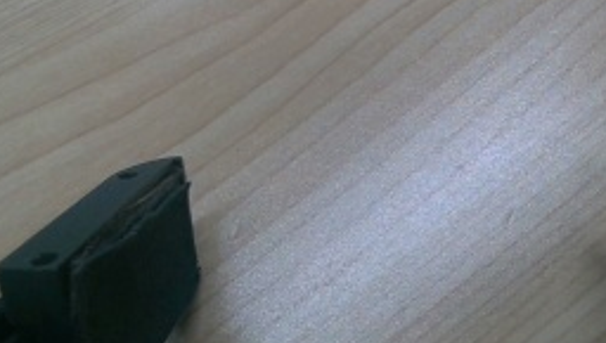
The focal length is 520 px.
> Range to the surface at <403, 29>, in centimeters? Return JSON.
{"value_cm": 12.7}
> Give me the range from the camera to the surface at <424, 74>. Measure in centimeters. Return JSON.
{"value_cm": 12.1}
> Guess how far the surface at <318, 282> is from the lens. Measure in centimeters. Return JSON.
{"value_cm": 10.1}
> What's the distance from my viewpoint to the surface at <422, 107>, in centimeters? Return JSON.
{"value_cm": 11.7}
> Estimate the camera's range to the surface at <200, 199>. Measure in centimeters. Return JSON.
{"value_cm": 11.2}
> Report the depth value at the surface at <46, 162>. Measure in centimeters. Return JSON.
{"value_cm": 12.0}
> What's the straight distance from the surface at <422, 107> over to the surface at <46, 162>, in centimeters? Return JSON.
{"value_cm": 8.4}
